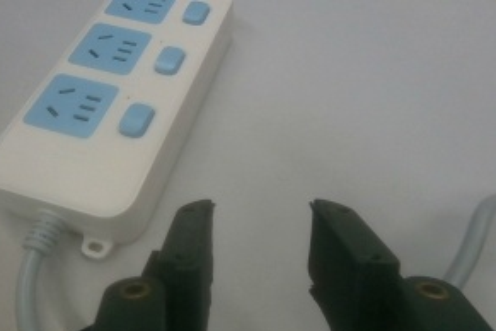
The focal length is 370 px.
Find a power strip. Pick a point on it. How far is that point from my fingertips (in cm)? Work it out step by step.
Where the fingertips would meet: pixel (258, 226), depth: about 11.2 cm
Power strip: pixel (77, 162), depth: about 15.9 cm
Ahead = object depth - fingertip depth = 15.9 - 11.2 = 4.7 cm
Right of the fingertips: about -7.4 cm
Down from the fingertips: about -2.4 cm
Total distance = sqrt(ahead^2 + right^2 + down^2) = sqrt(4.7^2 + (-7.4)^2 + (-2.4)^2) = 9.1 cm
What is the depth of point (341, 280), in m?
0.080
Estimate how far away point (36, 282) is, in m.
0.147
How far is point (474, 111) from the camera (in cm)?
22.3
